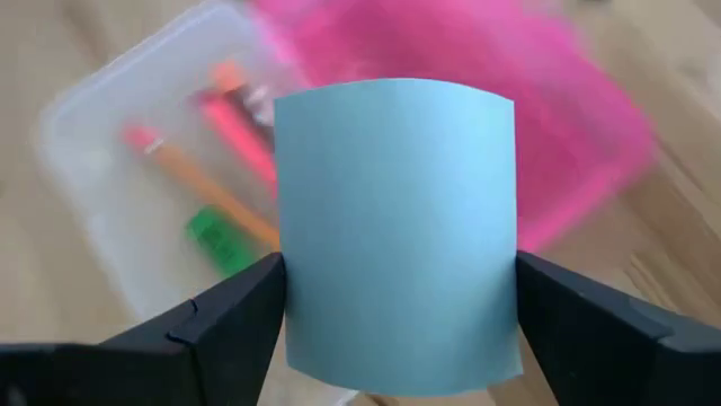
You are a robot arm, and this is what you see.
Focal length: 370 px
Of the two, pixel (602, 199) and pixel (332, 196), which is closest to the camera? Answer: Pixel (332, 196)
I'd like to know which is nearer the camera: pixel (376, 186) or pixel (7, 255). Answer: Pixel (376, 186)
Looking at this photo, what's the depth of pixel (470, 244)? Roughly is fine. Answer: 9 cm
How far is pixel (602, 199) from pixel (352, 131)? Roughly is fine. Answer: 20 cm
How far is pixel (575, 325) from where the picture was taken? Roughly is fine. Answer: 8 cm
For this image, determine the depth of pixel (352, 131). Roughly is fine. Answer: 8 cm
